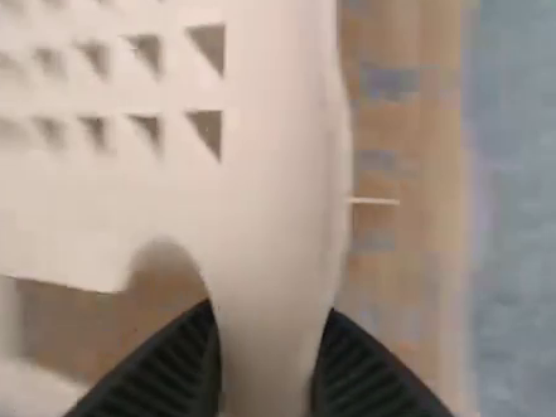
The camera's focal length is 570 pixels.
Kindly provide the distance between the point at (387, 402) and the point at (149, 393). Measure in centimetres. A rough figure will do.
The point at (387, 402) and the point at (149, 393) sit about 4 centimetres from each other.
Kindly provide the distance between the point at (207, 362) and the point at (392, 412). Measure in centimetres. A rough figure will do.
The point at (207, 362) and the point at (392, 412) sit about 3 centimetres from each other.
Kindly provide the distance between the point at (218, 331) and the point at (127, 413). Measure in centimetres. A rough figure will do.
The point at (218, 331) and the point at (127, 413) sit about 3 centimetres from each other.
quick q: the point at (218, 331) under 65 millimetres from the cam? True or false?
False
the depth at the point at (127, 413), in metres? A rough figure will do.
Looking through the camera, the point at (127, 413) is about 0.09 metres away.
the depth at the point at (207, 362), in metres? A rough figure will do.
The range from the camera to the point at (207, 362) is 0.10 metres.
